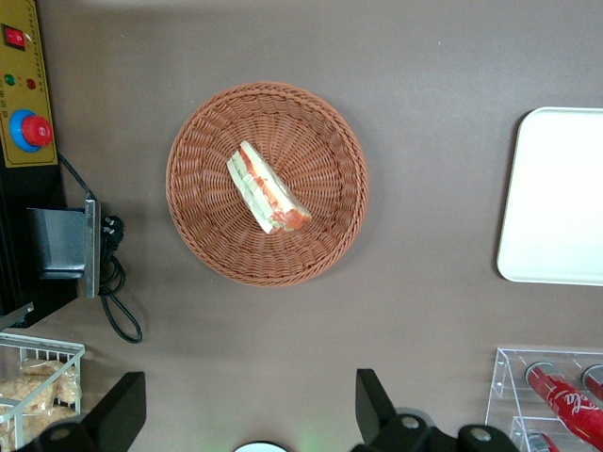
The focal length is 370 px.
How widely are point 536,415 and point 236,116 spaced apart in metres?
0.707

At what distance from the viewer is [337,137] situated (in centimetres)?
51.6

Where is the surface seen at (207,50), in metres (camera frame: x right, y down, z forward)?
(-0.143, -0.267, 0.538)

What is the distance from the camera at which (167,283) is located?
24.53 inches

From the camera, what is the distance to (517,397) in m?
0.624

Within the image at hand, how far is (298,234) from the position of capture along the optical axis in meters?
0.576

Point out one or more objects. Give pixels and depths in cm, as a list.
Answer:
- round reddish-brown wicker basket (208, 240): 56.8 cm
- sandwich (267, 189): 47.1 cm
- cream tray (555, 207): 55.2 cm
- red button (31, 84): 51.6 cm

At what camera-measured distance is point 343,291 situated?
60.6cm

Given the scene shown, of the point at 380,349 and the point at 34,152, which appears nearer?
the point at 34,152

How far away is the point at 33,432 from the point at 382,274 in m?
0.643

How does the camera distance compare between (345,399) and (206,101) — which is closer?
(206,101)

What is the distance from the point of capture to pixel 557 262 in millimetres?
570

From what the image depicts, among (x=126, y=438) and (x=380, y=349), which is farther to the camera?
(x=380, y=349)

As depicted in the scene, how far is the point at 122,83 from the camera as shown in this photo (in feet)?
1.823

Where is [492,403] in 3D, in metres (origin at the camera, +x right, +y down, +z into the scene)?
(0.328, 0.301, 0.632)

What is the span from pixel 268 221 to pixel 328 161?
0.501ft

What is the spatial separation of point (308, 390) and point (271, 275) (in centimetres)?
24.1

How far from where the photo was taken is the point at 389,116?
54.1 cm
